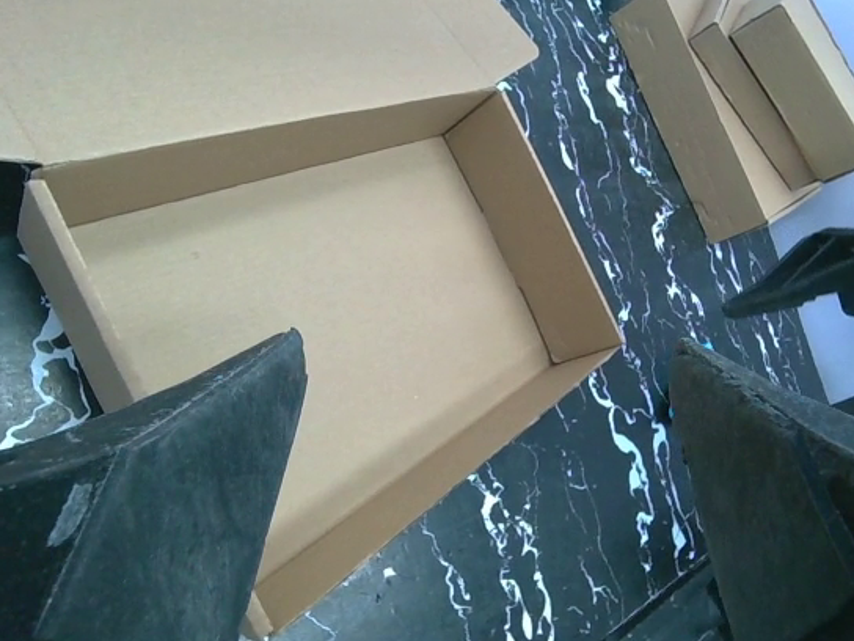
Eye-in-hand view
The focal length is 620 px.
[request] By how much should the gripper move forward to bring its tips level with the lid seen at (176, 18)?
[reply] 187 millimeters
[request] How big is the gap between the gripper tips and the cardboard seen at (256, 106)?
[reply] 191 millimeters
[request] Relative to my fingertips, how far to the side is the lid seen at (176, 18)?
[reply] left 144 millimeters
